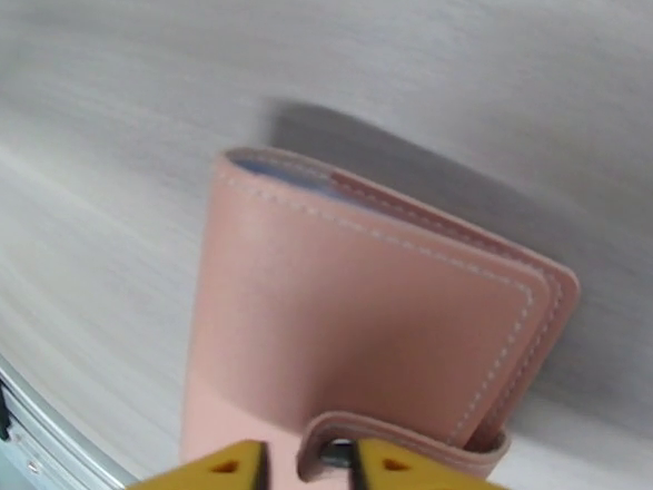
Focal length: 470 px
Along the tool axis, the card holder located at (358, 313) sits beyond the tool tip by one centimetre.
The sideways and vertical offset from the gripper's axis to the card holder is one centimetre right and three centimetres up.
